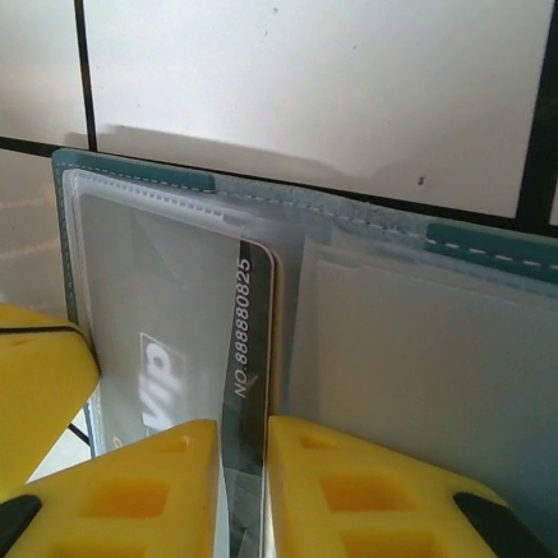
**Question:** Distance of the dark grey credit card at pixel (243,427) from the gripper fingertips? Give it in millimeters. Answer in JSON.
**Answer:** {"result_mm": 3}

